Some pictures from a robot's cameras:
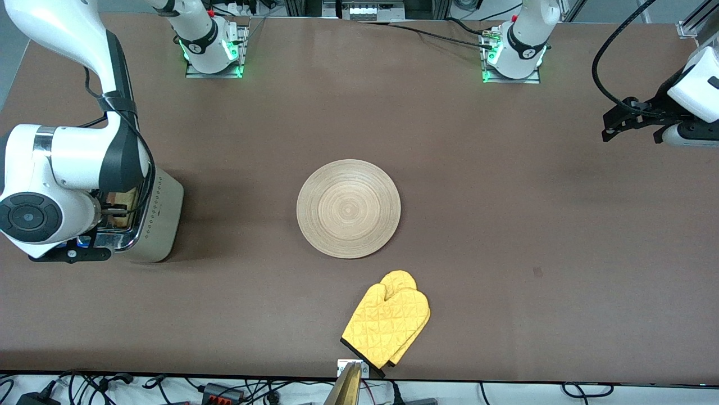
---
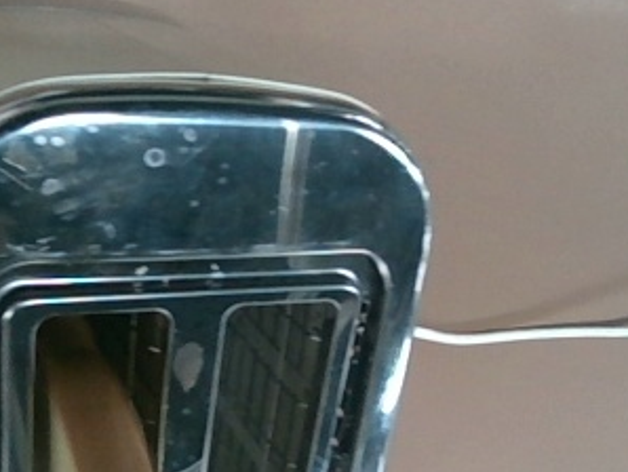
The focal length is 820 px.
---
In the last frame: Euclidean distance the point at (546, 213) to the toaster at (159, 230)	15 inches.
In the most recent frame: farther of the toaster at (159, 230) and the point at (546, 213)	The point at (546, 213).
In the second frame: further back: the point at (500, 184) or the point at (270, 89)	The point at (500, 184).
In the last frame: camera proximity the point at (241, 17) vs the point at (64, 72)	The point at (64, 72).
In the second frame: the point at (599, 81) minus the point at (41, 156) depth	13 inches.
